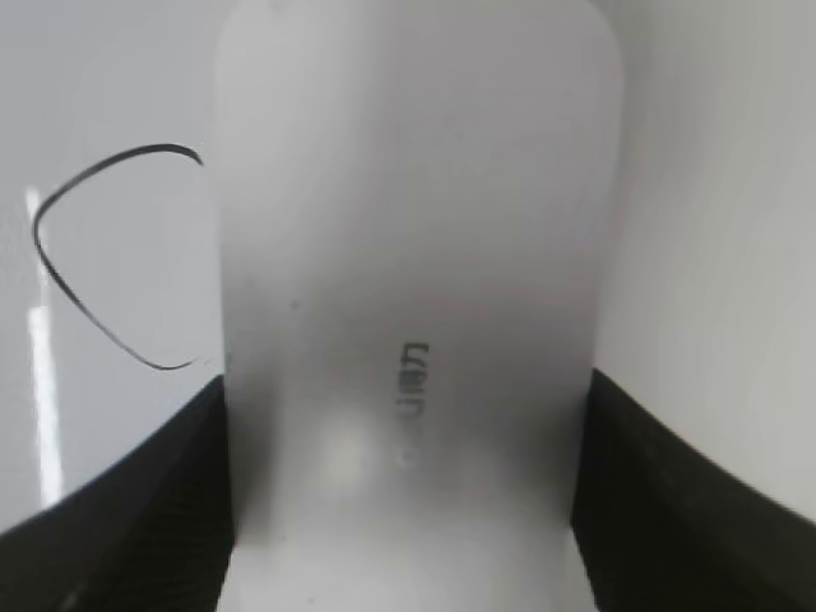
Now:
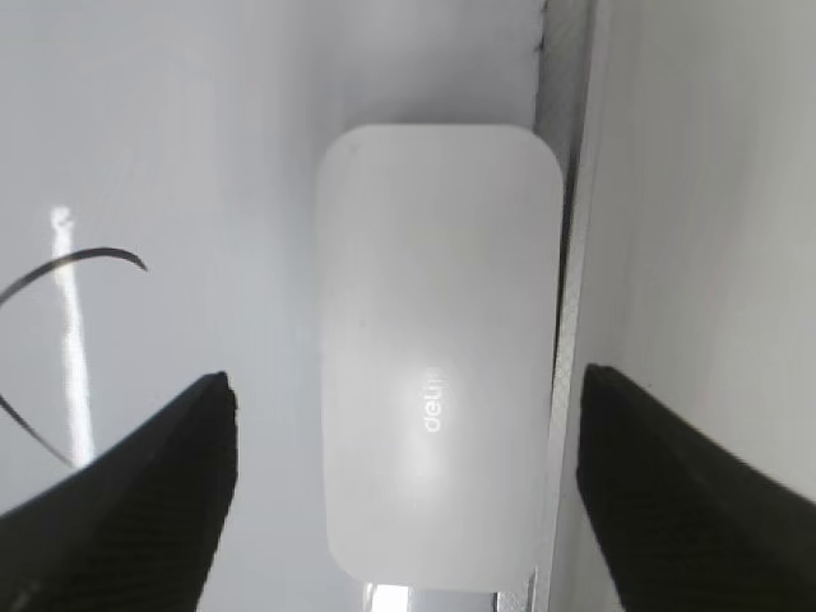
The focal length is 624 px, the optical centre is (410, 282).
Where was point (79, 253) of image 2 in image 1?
[136, 149]
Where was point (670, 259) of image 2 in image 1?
[650, 172]
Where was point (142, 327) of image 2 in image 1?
[184, 220]
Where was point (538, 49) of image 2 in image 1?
out of view
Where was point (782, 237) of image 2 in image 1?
[745, 155]
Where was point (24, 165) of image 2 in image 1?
[87, 67]
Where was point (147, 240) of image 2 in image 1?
[194, 140]
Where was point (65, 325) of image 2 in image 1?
[114, 217]
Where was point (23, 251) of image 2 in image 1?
[80, 147]
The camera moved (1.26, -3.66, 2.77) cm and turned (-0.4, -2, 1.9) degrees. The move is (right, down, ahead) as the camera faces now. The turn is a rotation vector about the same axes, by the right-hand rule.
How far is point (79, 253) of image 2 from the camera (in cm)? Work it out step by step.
In image 1: (136, 149)
Lens distortion: small
With the camera's turn undone = (136, 149) rotated by (0.4, 2, -1.9) degrees = (157, 155)
Disparity in y = 155 − 253 = -98 px
Pixels from centre = 155 − 282 = -127 px
Depth = (focal length × move down − pixels from centre × move ahead) / disparity = (624 × (-3.66) − (-127) × 2.77) / (-98) = (-2283.84 − (-351.79)) / (-98) = -1932.05 / (-98) = 19.7 cm
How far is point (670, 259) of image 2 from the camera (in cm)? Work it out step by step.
In image 1: (650, 172)
Lens distortion: small
With the camera's turn undone = (650, 172) rotated by (0.4, 2, -1.9) degrees = (672, 158)
Disparity in y = 158 − 259 = -101 px
Pixels from centre = 158 − 282 = -124 px
Depth = (focal length × move down − pixels from centre × move ahead) / disparity = (624 × (-3.66) − (-124) × 2.77) / (-101) = (-2283.84 − (-343.48)) / (-101) = -1940.36 / (-101) = 19.2 cm
